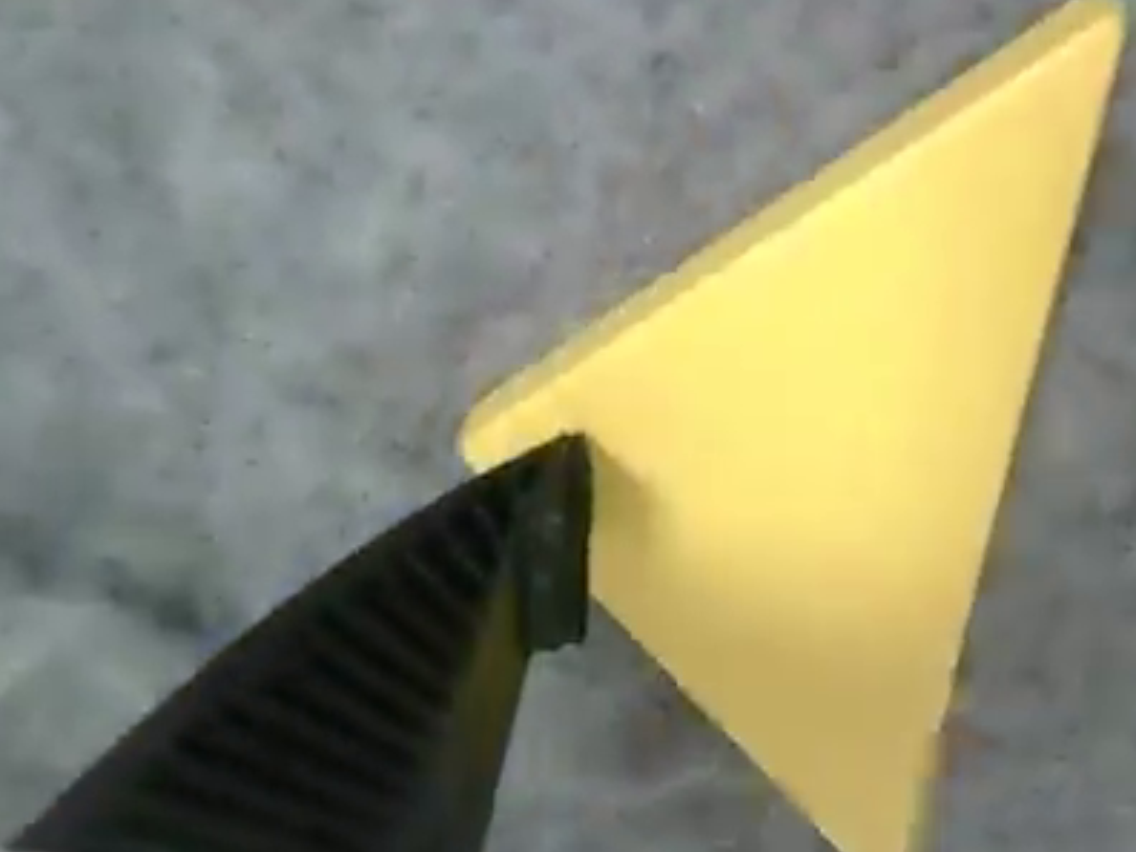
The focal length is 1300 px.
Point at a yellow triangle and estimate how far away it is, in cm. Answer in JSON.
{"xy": [793, 408], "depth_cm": 10.9}
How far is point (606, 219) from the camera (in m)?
0.116
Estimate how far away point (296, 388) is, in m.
0.125
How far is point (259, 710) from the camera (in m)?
0.089
